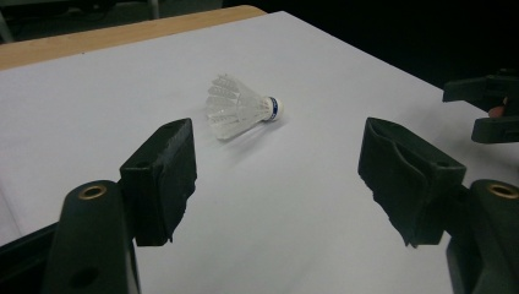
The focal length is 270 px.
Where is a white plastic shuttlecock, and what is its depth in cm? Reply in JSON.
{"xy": [235, 121], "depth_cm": 28.6}
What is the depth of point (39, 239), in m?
0.064
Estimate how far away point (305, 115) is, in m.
0.327
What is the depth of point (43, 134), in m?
0.238
